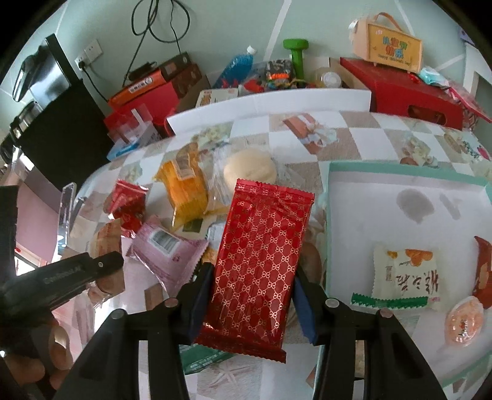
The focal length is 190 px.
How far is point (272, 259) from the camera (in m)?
0.10
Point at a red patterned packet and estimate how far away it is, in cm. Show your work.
Pixel: (267, 218)
Opposite edges: (216, 261), (294, 276)
Apparent size = sqrt((294 - 216)^2 + (276 - 261)^2) = 79 px
Actual size: about 4.4 cm
Depth = focal length * actual size / apparent size = 190 * 4.4 / 79 = 10.6 cm
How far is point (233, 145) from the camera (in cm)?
26.7
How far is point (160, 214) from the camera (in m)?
0.24
